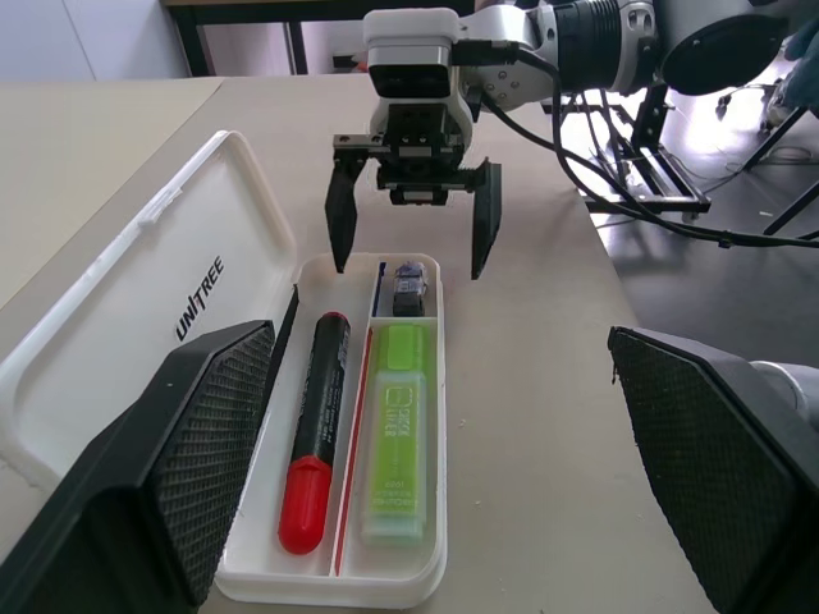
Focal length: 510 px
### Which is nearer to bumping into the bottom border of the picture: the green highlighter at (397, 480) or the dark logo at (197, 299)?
the green highlighter

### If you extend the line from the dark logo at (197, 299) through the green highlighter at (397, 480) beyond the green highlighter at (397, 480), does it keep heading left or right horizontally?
right

